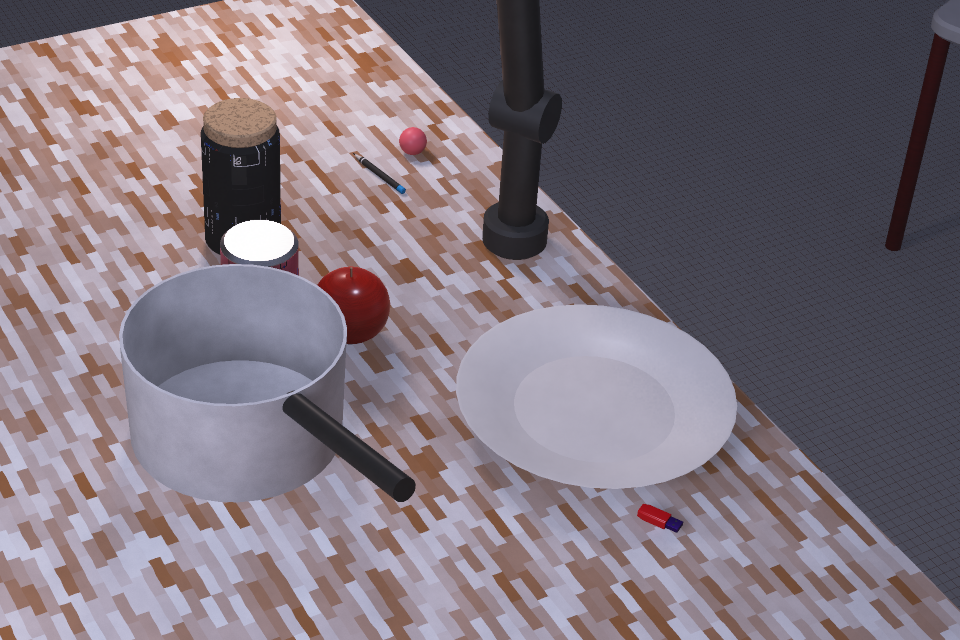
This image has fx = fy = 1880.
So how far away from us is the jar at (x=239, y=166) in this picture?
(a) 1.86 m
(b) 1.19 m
(a) 1.86 m
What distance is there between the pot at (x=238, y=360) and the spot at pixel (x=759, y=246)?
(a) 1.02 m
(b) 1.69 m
(b) 1.69 m
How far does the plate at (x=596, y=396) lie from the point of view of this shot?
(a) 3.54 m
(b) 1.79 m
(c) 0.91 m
(b) 1.79 m
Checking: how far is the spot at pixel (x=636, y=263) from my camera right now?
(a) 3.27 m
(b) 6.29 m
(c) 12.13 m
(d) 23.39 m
(a) 3.27 m
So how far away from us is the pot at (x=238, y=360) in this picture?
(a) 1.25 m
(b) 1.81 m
(b) 1.81 m
